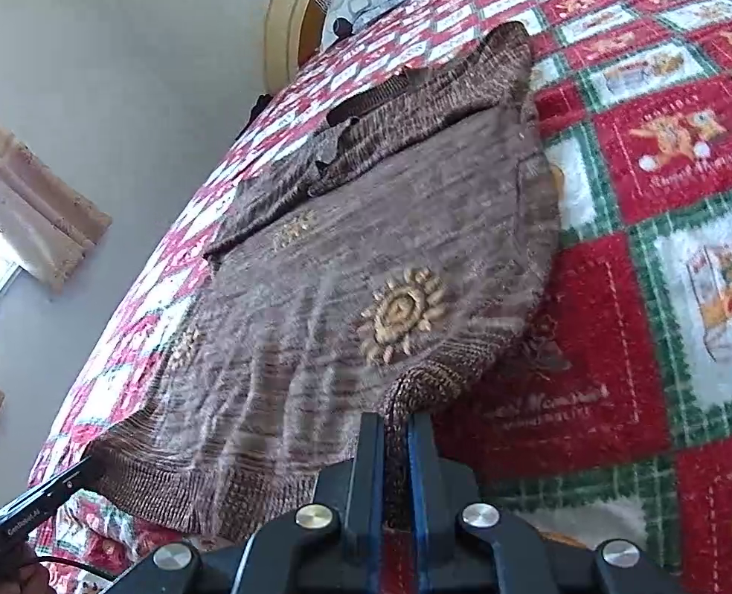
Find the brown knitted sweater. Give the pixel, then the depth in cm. (352, 256), 31 centimetres
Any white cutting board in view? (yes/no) No
